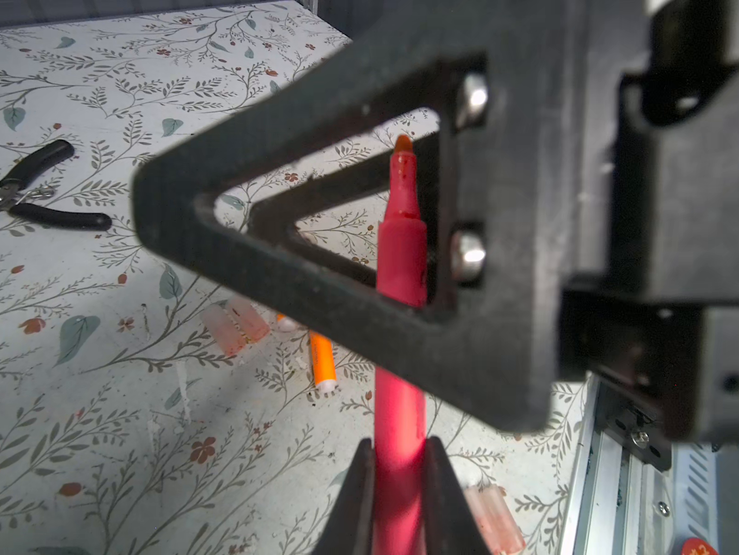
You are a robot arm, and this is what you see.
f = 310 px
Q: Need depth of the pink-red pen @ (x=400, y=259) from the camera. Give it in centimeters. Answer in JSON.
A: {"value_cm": 8.8}
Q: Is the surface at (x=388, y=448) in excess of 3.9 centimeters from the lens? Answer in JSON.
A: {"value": true}
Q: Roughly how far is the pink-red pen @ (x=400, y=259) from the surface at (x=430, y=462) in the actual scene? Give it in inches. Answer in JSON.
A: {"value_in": 1.9}
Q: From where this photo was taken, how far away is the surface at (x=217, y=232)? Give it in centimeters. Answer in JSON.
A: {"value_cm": 6.2}
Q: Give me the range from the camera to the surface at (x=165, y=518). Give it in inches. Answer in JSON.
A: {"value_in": 7.4}
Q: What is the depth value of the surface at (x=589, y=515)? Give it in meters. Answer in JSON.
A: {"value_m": 0.228}
